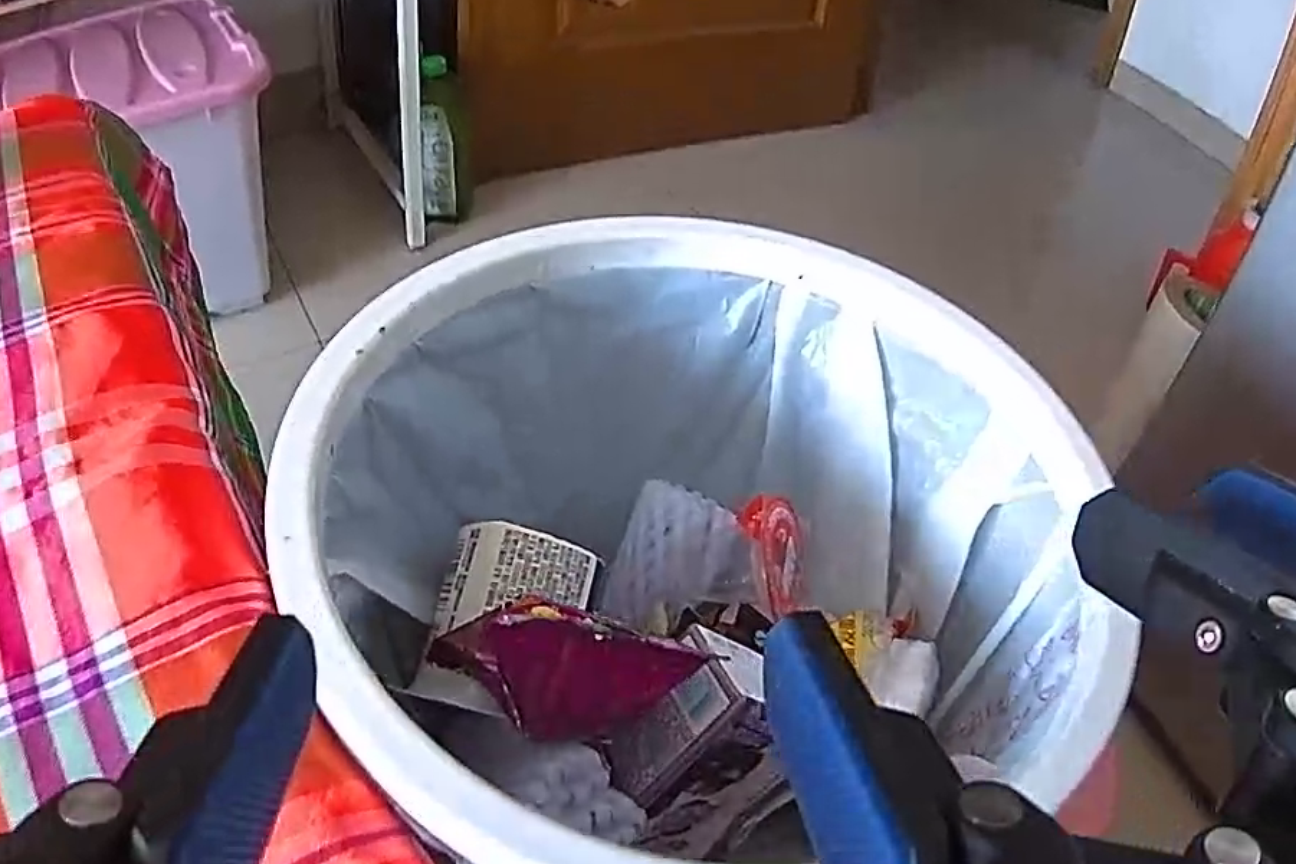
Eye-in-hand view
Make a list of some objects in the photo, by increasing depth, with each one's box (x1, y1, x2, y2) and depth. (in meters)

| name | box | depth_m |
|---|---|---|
| purple snack wrapper | [433, 598, 706, 740] | 0.212 |
| green bottle | [420, 55, 473, 221] | 1.112 |

